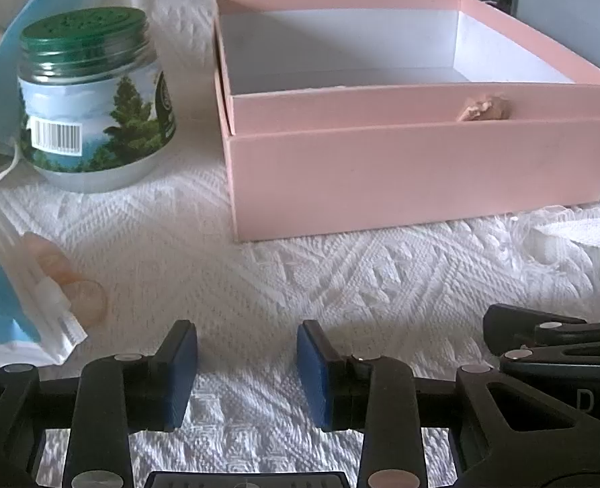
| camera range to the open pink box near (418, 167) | 20.6cm. |
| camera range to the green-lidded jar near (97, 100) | 20.6cm. |
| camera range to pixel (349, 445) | 14.2cm. |
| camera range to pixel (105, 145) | 21.7cm. |
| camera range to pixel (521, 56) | 28.9cm. |
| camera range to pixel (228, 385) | 15.6cm. |
